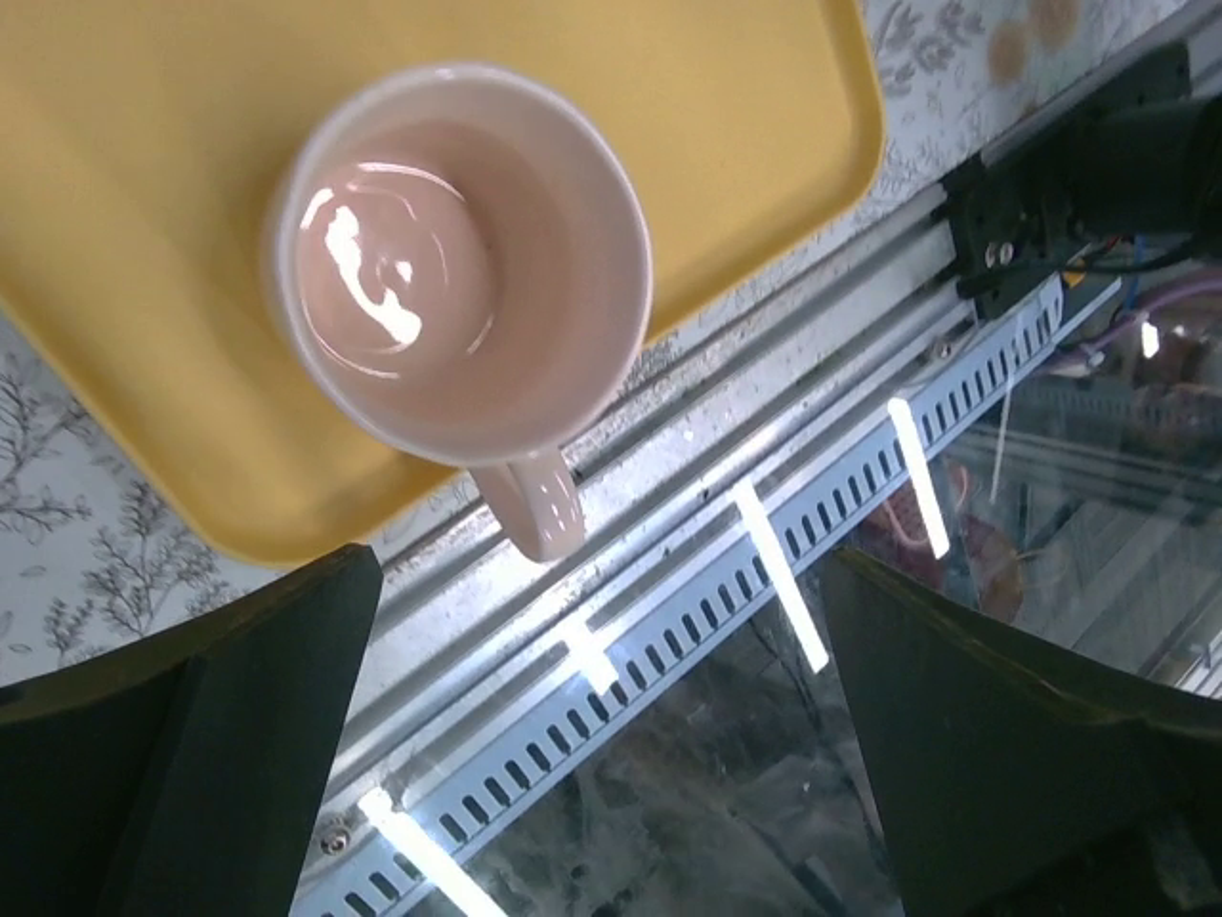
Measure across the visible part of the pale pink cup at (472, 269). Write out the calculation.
True span ≈ 9.0 cm
Edge pixels: (307, 140), (620, 385)
Span in the image = √((620 - 307)² + (385 - 140)²) = 397 px
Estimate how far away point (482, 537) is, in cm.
28.0
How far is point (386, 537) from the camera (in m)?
0.26
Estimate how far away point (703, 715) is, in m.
0.36
